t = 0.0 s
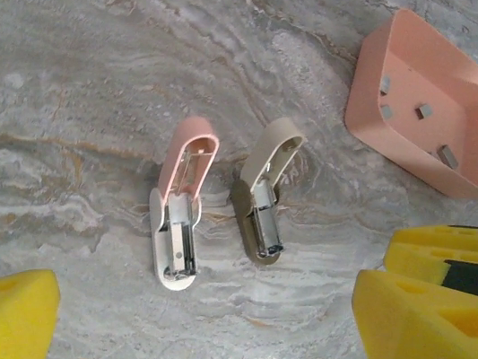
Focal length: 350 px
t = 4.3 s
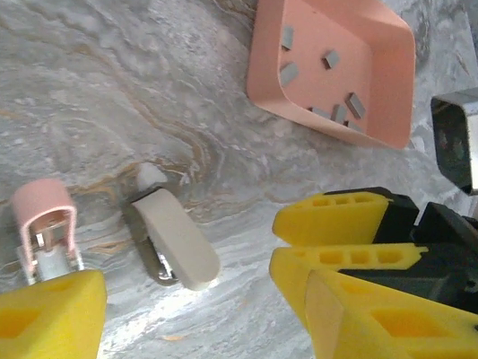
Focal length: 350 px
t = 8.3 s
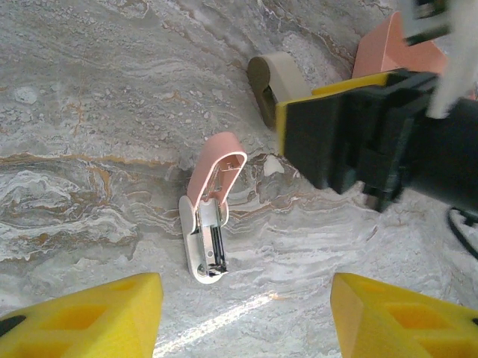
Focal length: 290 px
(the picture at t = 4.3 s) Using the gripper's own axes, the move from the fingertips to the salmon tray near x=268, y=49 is 0.047 metres to the right, 0.031 metres up and 0.203 metres forward.
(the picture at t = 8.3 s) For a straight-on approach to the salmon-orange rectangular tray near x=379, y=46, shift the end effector 0.131 metres to the right and 0.067 metres up.
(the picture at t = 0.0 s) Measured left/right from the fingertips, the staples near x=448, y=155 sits 0.255 metres to the right.
